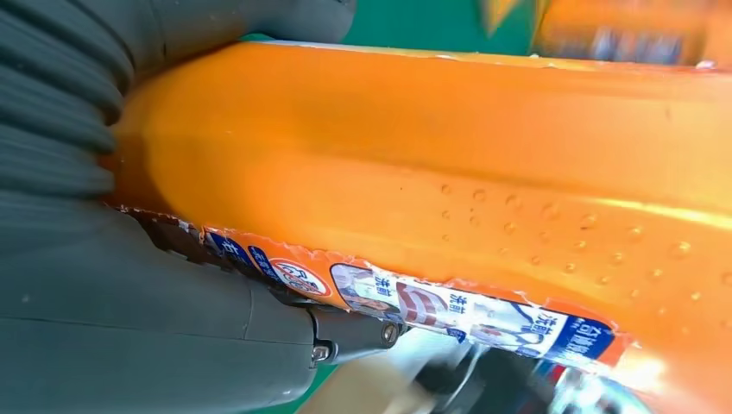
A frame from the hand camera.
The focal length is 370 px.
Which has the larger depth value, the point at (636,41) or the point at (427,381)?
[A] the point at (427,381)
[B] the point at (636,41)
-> A
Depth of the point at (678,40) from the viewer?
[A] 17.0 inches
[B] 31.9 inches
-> A
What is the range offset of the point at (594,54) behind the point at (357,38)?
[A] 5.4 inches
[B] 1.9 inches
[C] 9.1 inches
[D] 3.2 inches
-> A
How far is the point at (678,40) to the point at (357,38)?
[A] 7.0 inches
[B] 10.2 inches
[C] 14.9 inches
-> C
